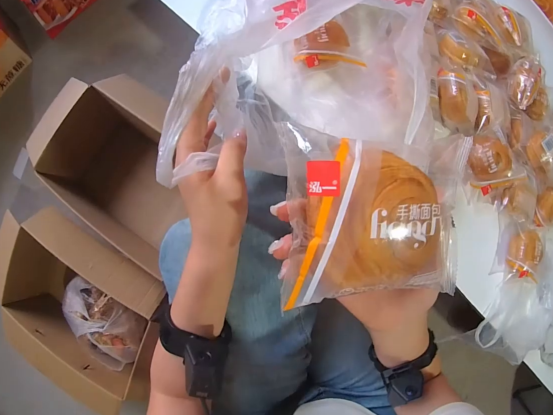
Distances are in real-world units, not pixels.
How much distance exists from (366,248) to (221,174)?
0.382 ft

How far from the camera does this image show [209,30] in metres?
0.391

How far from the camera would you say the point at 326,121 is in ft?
1.251

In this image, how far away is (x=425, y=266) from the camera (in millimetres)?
163

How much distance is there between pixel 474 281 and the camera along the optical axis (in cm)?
42.3

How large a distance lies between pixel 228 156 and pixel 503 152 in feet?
1.342

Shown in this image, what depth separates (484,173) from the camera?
38.2cm

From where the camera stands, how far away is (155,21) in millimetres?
837

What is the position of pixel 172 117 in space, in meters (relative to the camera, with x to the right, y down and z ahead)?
(-0.056, -0.047, 0.152)

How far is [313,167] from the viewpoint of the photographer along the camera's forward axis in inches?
5.79

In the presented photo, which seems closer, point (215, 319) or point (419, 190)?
point (419, 190)

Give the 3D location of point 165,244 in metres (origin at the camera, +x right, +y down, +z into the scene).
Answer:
(-0.125, 0.043, 0.328)

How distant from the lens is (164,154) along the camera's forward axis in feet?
0.515

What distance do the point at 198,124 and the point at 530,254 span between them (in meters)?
0.530

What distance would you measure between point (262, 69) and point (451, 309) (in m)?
0.930

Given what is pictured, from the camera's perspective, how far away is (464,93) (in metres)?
0.379

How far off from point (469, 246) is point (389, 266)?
371mm

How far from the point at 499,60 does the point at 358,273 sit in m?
0.541

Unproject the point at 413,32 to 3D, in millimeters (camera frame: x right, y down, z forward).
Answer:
(117, -151, 215)
